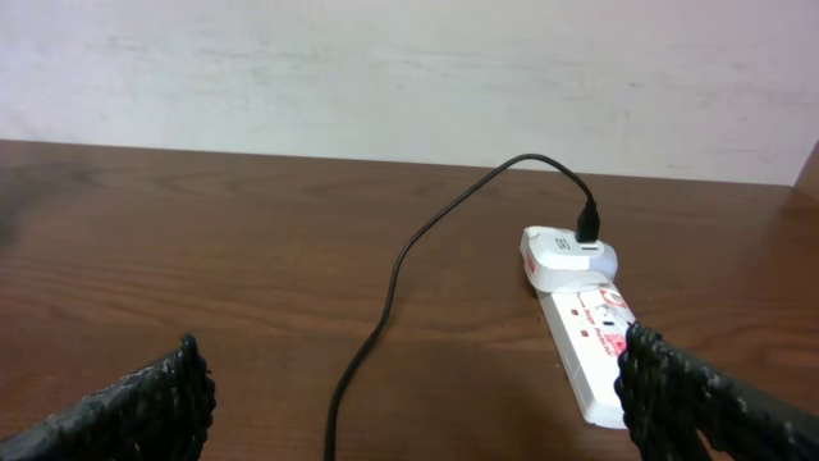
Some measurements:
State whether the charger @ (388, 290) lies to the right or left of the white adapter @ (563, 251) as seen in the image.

Left

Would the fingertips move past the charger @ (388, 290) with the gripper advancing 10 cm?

No

